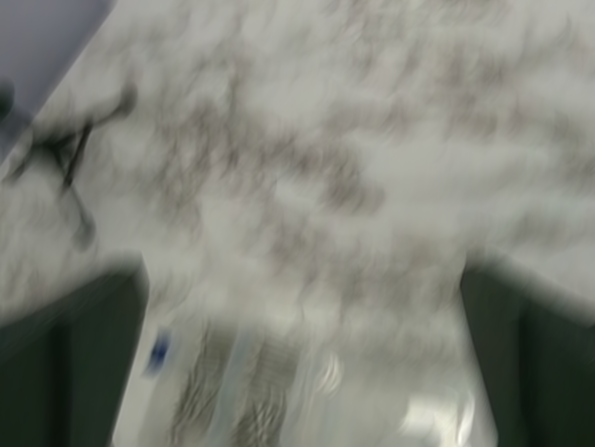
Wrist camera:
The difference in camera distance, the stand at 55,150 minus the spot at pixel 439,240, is 0.171 m.
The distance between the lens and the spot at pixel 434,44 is 0.602 m.
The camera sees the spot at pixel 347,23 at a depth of 0.662 m.
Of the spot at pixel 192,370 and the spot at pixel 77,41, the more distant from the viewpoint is the spot at pixel 77,41.
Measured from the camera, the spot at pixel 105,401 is 0.125 m away.
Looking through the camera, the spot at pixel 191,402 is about 0.526 m away.
